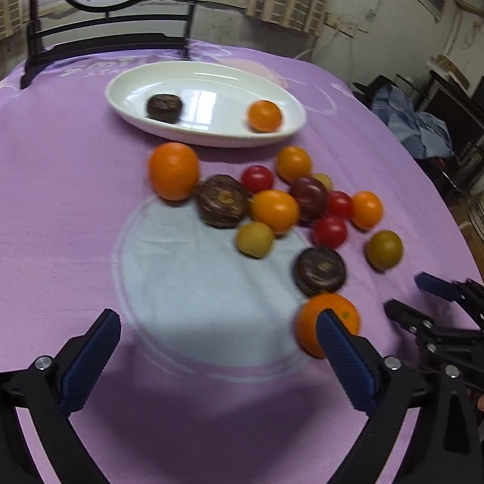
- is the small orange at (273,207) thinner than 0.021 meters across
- no
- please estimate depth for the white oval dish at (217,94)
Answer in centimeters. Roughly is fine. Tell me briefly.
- Looking through the camera, the white oval dish at (217,94) is about 31 centimeters away.
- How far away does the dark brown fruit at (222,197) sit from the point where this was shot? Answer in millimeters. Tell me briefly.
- The dark brown fruit at (222,197) is at a depth of 181 millimeters.
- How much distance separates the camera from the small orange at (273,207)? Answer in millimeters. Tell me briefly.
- The small orange at (273,207) has a depth from the camera of 175 millimeters.
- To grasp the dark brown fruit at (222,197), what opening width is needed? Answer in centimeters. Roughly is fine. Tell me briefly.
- The dark brown fruit at (222,197) is roughly 4 centimeters across.
